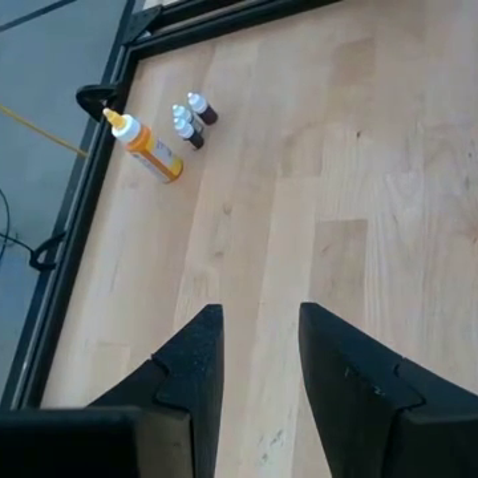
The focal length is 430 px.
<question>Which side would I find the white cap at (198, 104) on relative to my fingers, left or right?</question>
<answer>left</answer>
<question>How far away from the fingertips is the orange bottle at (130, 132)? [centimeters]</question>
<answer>37.8 cm</answer>
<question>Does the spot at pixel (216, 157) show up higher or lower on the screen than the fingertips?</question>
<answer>higher</answer>
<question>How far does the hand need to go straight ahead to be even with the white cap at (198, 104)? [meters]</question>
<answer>0.424 m</answer>
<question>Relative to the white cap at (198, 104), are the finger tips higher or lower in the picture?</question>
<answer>lower</answer>
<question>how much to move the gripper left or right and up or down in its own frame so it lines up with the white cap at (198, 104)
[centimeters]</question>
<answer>3.5 cm to the left; 3.7 cm up</answer>
